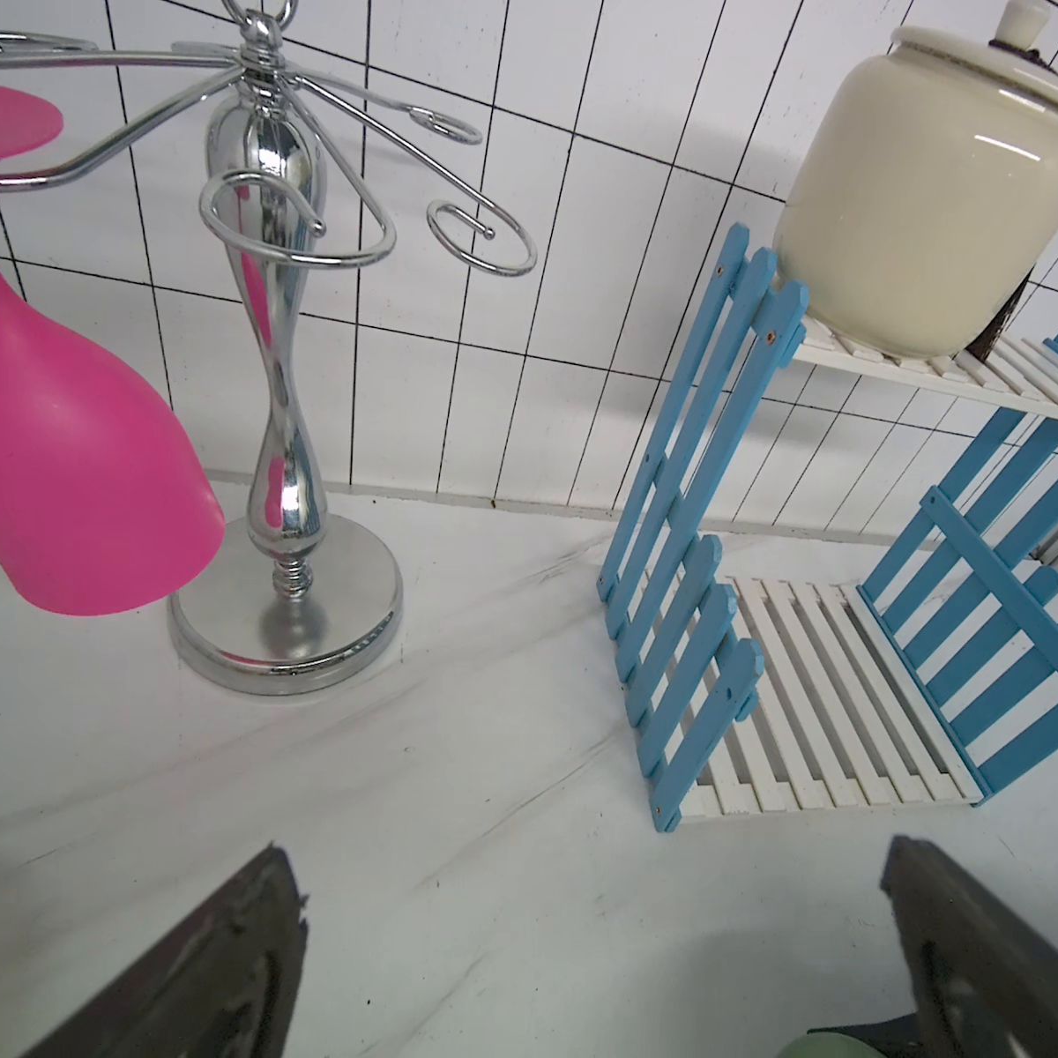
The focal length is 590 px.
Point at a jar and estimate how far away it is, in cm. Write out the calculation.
Pixel: (943, 174)
Edges: (835, 96), (1050, 240)
Size in the image = sqrt((1050 - 835)**2 + (240 - 96)**2) = 259 px
Real size ~ 11.7 cm
Depth = focal length * real size / size in the image = 590 * 11.7 / 259 = 26.7 cm
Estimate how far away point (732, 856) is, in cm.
38.9
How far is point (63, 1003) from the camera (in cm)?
25.4
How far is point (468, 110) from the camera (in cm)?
39.4
